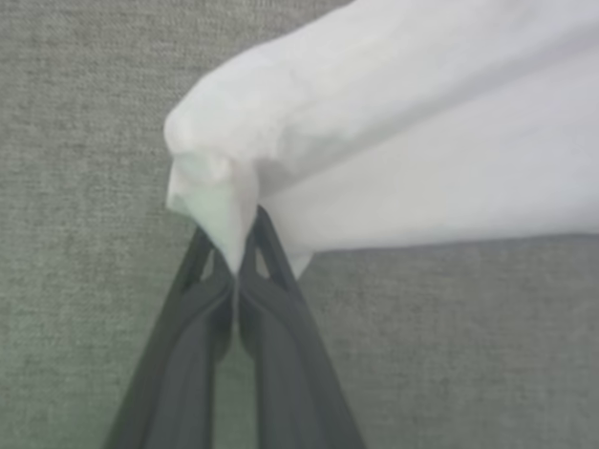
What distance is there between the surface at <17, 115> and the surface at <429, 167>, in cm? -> 10.0 cm.
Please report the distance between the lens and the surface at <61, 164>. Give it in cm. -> 10.8 cm.
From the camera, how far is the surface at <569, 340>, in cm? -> 12.7 cm.
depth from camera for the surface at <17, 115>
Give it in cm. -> 10.7 cm.
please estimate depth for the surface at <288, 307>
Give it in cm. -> 7.6 cm.
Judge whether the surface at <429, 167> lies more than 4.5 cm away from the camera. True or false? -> True.
